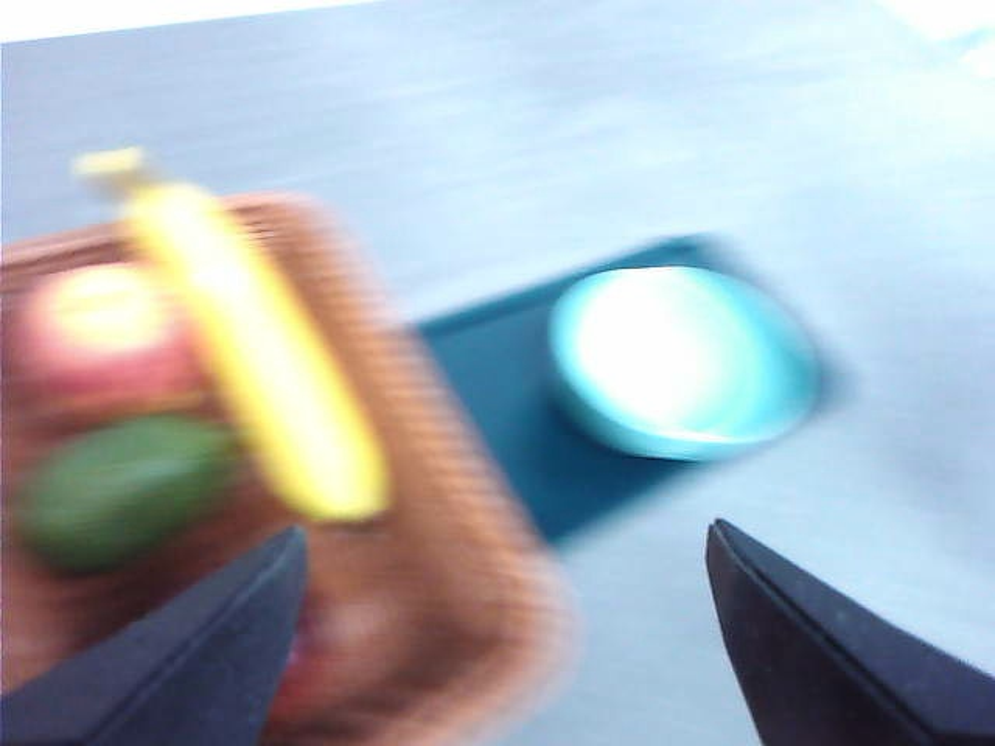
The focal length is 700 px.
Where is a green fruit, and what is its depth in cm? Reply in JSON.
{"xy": [115, 491], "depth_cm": 27.6}
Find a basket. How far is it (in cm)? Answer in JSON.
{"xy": [453, 515], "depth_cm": 30.7}
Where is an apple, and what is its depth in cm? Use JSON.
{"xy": [103, 334], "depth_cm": 29.8}
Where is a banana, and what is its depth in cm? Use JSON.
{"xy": [255, 358], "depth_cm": 33.2}
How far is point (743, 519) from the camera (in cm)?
40.1
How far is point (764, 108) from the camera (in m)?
0.679
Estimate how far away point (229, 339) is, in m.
0.334
